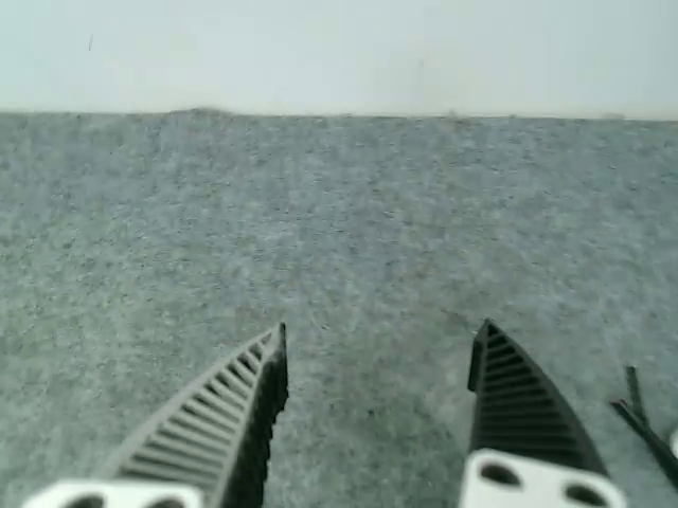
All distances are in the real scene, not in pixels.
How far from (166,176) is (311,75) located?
122 millimetres

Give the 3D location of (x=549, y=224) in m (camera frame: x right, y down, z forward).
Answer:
(0.132, -0.019, 0.299)

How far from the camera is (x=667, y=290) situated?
0.272 meters

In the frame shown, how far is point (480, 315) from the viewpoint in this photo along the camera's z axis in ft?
0.841

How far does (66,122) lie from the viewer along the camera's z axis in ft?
1.138

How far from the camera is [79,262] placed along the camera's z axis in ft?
0.880

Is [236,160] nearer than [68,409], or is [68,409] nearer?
[68,409]

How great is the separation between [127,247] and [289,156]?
0.399 feet

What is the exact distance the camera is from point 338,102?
353mm

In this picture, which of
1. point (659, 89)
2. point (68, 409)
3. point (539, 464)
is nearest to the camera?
point (539, 464)

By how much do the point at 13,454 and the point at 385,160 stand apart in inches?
10.33

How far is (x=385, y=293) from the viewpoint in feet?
0.861

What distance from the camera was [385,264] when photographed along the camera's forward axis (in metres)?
0.275

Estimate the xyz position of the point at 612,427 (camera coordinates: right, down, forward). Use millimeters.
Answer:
(128, 80, 222)

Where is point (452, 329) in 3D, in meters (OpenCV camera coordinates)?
(0.061, 0.039, 0.250)

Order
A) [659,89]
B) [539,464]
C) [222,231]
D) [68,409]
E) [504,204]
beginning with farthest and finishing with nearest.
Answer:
[659,89] → [504,204] → [222,231] → [68,409] → [539,464]

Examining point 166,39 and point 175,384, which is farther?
point 166,39

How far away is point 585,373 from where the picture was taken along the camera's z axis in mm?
238

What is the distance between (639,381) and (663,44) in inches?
9.02

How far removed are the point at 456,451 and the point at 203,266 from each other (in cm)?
16.1

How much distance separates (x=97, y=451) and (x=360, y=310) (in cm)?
13.6

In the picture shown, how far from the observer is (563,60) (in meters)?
0.328

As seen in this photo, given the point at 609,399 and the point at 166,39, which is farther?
the point at 166,39
